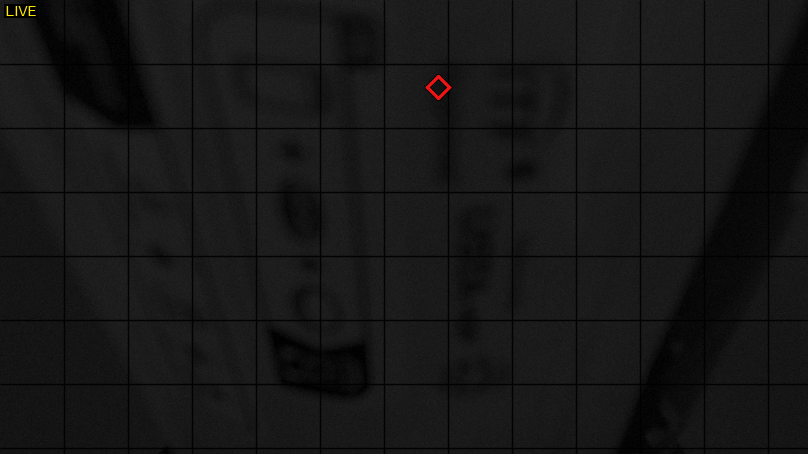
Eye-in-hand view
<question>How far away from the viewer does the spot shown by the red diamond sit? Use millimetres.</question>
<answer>57 mm.</answer>
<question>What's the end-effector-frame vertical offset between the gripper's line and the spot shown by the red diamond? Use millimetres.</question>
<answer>78 mm up.</answer>
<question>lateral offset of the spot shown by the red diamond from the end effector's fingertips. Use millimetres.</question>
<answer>7 mm to the right.</answer>
